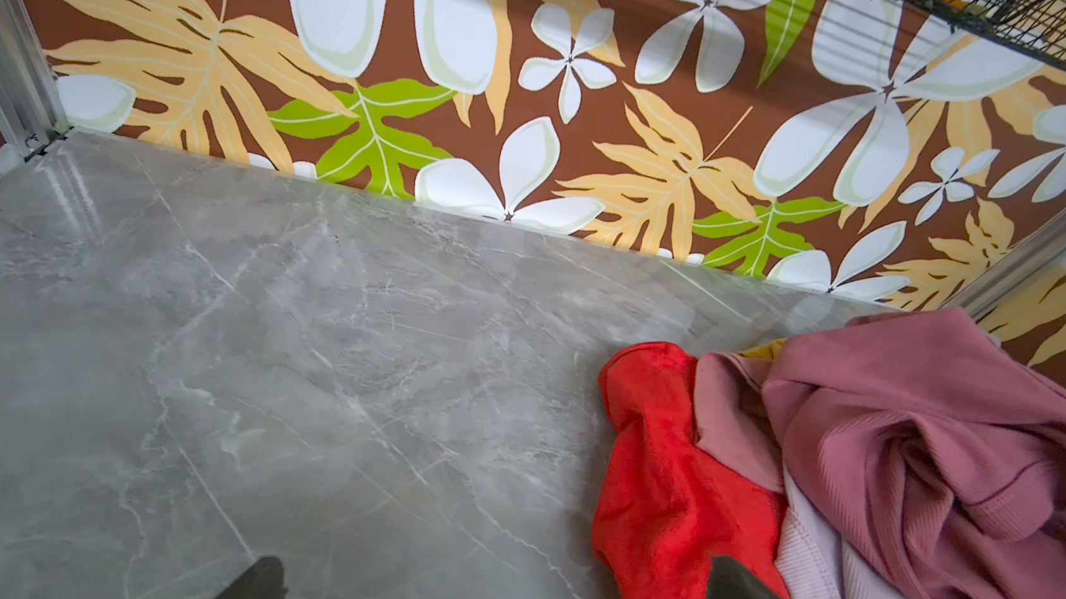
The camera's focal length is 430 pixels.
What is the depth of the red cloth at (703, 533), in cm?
23.8
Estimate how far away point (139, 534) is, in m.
0.213
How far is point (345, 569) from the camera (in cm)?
22.8
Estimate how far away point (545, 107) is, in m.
0.446
